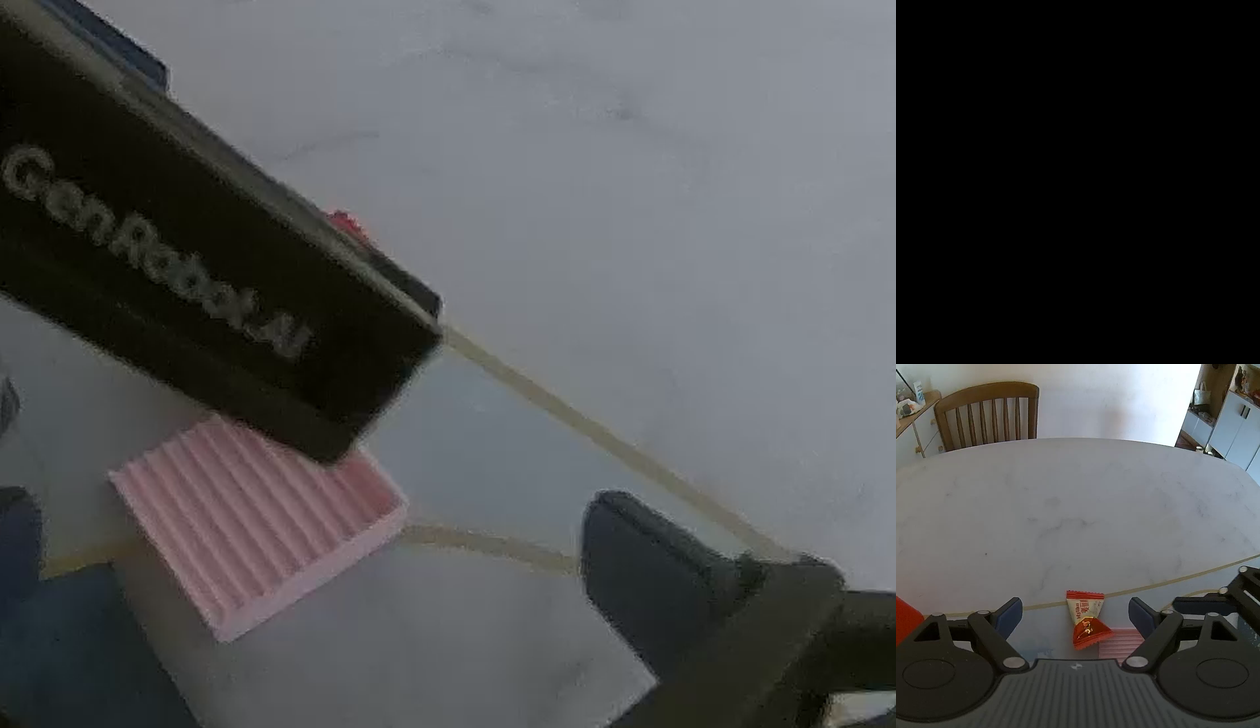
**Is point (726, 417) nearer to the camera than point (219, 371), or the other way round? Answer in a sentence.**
In the depth comparison of point (219, 371) and point (726, 417), the closer one is point (219, 371).

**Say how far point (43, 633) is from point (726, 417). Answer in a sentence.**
The distance of point (43, 633) from point (726, 417) is about 5.7 inches.

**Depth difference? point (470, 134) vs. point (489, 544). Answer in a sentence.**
From the camera, point (470, 134) is more distant than point (489, 544) by 2.4 inches.

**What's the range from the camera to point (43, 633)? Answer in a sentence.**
The distance between the camera and point (43, 633) comes out to 6.5 inches.

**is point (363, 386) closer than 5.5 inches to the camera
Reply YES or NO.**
YES

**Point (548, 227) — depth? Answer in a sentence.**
From the lens, point (548, 227) is about 9.1 inches away.

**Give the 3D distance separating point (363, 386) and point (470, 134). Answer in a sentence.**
Going straight from point (363, 386) to point (470, 134) covers 6.4 inches.

